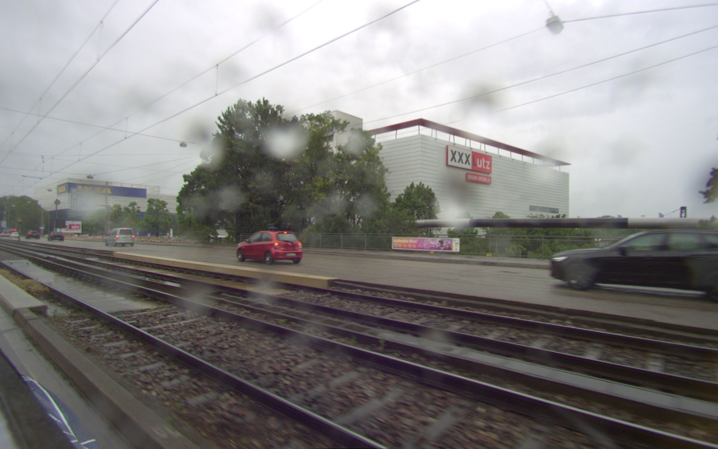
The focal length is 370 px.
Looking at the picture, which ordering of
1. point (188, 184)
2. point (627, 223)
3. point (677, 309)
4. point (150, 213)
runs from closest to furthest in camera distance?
point (677, 309)
point (627, 223)
point (188, 184)
point (150, 213)

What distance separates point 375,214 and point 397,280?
2245cm

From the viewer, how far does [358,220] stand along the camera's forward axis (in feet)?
127

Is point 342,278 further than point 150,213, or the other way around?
point 150,213

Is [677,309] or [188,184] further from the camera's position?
[188,184]

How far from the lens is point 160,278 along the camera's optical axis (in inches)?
473

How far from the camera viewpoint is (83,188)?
199 feet

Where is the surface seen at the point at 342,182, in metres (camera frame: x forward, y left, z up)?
(39.63, 1.18, 4.27)

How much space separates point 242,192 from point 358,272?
2865cm

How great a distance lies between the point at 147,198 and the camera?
5662 cm

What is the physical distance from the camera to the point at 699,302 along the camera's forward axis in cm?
853

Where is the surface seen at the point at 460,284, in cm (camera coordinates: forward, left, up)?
(1073, -308, -172)

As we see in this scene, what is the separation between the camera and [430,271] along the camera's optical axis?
14157 millimetres

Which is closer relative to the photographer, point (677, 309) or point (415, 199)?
point (677, 309)

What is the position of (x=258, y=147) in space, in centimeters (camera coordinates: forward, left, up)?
(3993, 1015, 791)

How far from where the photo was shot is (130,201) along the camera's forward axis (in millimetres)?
64857

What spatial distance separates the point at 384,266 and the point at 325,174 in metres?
21.2

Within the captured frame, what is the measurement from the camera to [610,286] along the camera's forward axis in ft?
32.2

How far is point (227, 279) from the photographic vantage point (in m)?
12.2

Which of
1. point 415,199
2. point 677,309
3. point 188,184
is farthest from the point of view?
point 415,199

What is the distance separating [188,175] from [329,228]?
19611 mm

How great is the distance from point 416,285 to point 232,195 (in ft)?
103

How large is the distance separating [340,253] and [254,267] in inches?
393
